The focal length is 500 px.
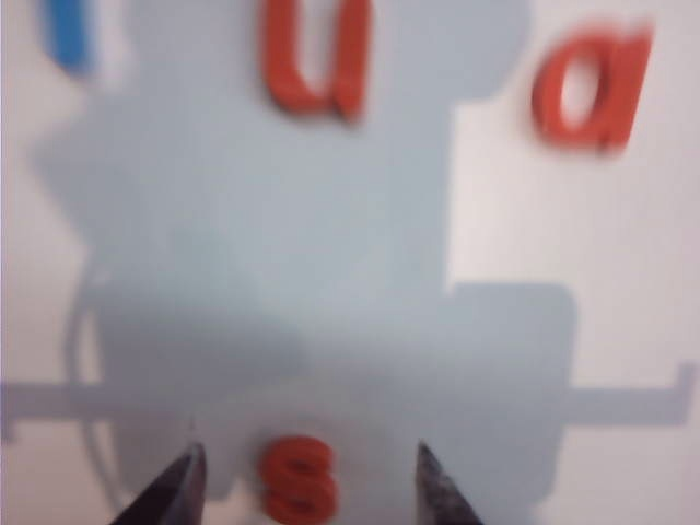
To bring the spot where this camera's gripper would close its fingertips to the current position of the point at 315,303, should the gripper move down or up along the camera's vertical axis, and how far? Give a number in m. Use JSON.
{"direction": "up", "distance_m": 0.027}

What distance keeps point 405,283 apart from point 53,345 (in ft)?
0.294

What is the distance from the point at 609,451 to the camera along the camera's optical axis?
0.431ft

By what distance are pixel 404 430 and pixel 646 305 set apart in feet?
0.221

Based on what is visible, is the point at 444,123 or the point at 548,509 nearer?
the point at 444,123

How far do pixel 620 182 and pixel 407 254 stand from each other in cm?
5.0

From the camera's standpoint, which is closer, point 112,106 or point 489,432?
point 112,106

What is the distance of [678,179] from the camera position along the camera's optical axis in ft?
0.368

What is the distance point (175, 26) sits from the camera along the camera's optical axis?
104mm

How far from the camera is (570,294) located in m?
0.120

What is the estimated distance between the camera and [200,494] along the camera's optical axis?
0.091 metres

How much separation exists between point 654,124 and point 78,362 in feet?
0.484

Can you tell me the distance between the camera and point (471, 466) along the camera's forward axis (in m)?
0.133

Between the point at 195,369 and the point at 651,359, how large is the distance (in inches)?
4.51

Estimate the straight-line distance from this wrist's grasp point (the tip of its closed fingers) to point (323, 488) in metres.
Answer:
0.043

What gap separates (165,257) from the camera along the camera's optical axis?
0.390 feet

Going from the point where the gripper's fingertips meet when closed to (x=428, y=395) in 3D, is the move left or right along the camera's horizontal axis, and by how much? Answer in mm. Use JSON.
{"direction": "right", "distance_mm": 27}

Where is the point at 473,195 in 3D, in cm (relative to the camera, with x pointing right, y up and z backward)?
(2.7, 1.5, -11.4)

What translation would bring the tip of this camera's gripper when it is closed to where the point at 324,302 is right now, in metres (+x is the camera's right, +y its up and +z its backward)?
(0.001, 0.027, -0.026)

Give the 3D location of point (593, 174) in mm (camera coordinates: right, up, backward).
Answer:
(53, 19, -112)

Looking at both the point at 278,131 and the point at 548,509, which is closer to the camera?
the point at 278,131

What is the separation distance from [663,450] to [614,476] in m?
0.014

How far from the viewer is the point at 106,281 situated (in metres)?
0.121

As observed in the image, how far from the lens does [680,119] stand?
10.8cm

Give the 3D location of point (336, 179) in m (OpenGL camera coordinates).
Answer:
(-0.005, 0.018, -0.113)
